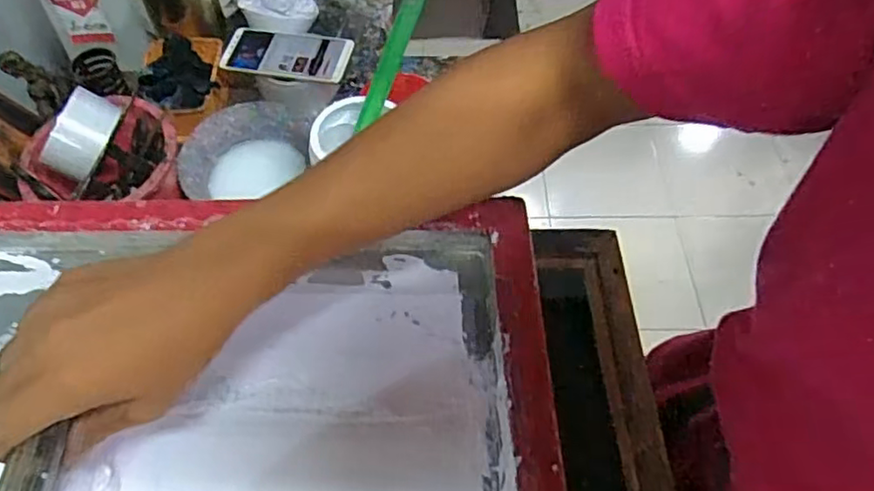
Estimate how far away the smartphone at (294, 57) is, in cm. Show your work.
Opposite edges: (223, 51), (349, 62)
True size parallel to the image plane: about 15.7 cm
Size in pixels = sqrt((349 - 223)^2 + (62 - 51)^2) = 126 px
Focal length: about 620 px
Depth = focal length * true size / size in pixels = 620 * 15.7 / 126 = 77.3 cm
